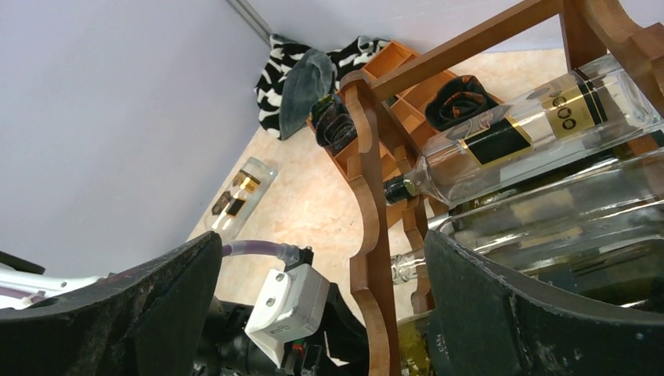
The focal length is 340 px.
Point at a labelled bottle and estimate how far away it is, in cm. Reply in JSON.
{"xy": [582, 113], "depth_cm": 27.3}
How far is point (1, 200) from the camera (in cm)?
70.5
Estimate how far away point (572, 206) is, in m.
0.27
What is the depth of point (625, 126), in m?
0.27
